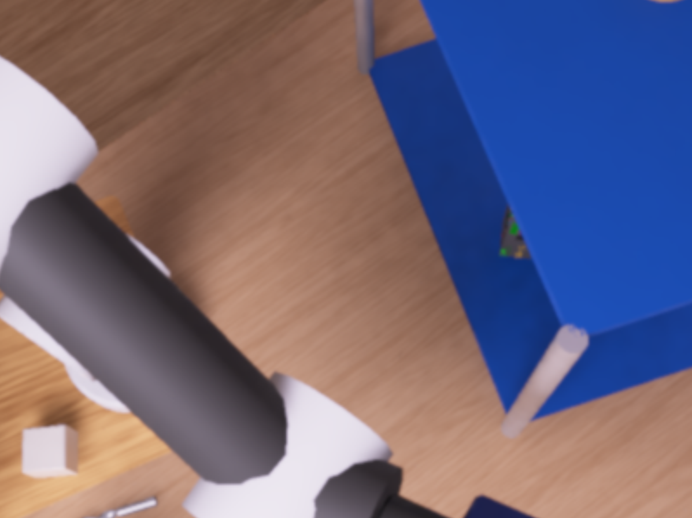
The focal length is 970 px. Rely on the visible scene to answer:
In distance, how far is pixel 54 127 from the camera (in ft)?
1.75

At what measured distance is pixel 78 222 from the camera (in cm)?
55.6

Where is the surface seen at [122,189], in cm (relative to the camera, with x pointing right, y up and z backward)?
(-24.2, 7.5, -103.4)

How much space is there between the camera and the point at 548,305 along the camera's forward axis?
96.0 centimetres

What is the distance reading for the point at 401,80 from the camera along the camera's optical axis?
1.05 metres

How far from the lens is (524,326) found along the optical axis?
3.129ft

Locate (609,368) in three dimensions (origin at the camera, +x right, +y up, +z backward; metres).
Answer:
(0.250, -0.104, -0.937)

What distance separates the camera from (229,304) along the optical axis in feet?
3.23

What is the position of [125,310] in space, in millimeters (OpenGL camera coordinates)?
(-131, -31, -567)

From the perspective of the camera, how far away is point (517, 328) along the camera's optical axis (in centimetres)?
95.3

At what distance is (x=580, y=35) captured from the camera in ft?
2.31

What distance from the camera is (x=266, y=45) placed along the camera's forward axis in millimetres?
1088
